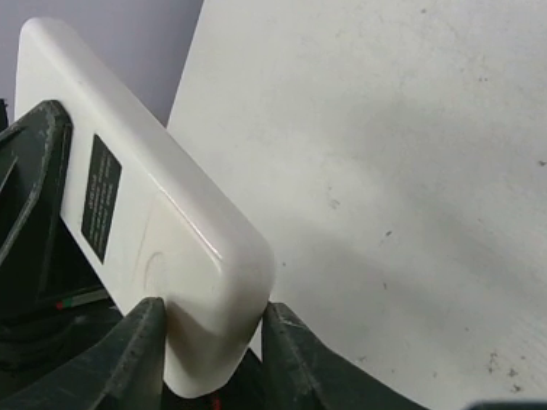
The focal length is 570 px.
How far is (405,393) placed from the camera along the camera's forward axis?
326mm

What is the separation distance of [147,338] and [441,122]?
0.26m

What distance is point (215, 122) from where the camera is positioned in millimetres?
540

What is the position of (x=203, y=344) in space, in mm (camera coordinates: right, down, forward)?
(-17, 33, 134)

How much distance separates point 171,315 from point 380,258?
0.757 ft

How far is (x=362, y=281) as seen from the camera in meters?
0.36

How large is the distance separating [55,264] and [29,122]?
55 millimetres

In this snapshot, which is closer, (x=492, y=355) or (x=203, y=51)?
(x=492, y=355)

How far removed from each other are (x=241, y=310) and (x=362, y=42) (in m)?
0.30

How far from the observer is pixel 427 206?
0.33 metres

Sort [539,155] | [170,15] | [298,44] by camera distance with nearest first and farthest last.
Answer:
1. [539,155]
2. [298,44]
3. [170,15]

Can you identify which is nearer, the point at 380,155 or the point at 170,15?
the point at 380,155

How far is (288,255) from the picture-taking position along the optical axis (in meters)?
0.43

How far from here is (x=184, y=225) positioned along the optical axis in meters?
0.13

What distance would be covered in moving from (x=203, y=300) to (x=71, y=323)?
171 millimetres

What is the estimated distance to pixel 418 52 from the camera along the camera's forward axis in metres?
0.35

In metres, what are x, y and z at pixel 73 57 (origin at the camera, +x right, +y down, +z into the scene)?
(-0.062, -0.046, 0.175)

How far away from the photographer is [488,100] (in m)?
0.31

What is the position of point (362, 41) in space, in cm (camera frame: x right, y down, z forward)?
(5.8, -10.9, 39.5)

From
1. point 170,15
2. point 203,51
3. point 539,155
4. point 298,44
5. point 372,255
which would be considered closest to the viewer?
point 539,155

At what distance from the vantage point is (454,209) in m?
0.32

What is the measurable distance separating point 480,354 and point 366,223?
0.11 meters

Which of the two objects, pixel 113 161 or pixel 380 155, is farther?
pixel 380 155
